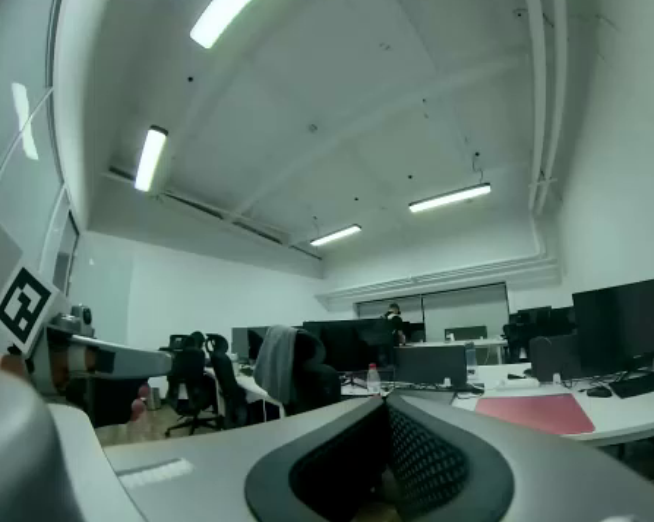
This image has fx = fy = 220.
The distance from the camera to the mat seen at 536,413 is 0.5 m.
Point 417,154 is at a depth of 2.8 m.
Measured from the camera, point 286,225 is 5.1 m away.
